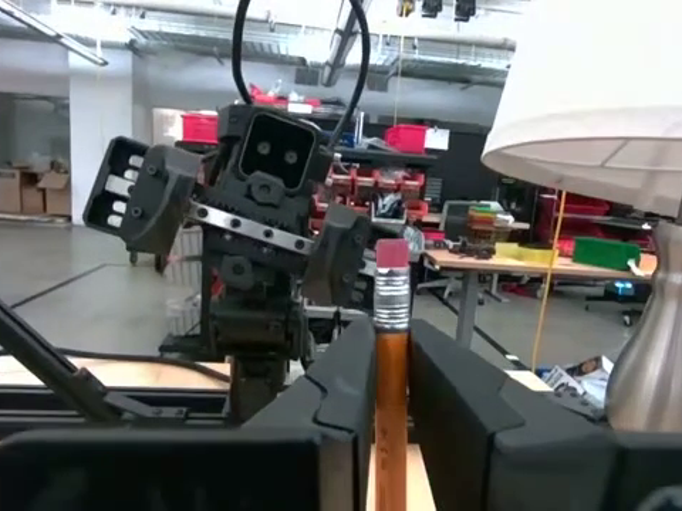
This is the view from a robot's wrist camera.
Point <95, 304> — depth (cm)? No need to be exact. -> 330 cm.
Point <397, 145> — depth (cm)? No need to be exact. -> 209 cm.
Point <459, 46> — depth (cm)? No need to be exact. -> 491 cm.
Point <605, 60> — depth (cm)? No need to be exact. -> 21 cm.
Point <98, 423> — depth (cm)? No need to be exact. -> 42 cm.
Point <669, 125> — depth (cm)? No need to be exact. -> 18 cm.
